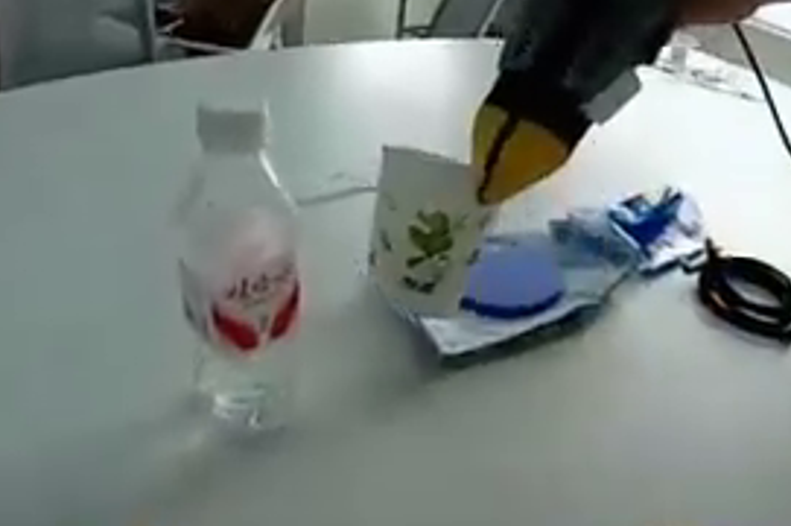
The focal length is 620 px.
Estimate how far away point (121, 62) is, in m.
1.479
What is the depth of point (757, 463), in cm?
34.0
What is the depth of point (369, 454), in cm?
32.6
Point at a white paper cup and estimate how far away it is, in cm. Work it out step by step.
Position in the image: (427, 220)
Opposite edges: (418, 313), (441, 157)
Apparent span = √((441 − 418)² + (313 − 157)²) = 158 px
True span ≈ 8.5 cm
Distance = focal length × true span / apparent span = 620 × 8.5 / 158 = 33.4 cm
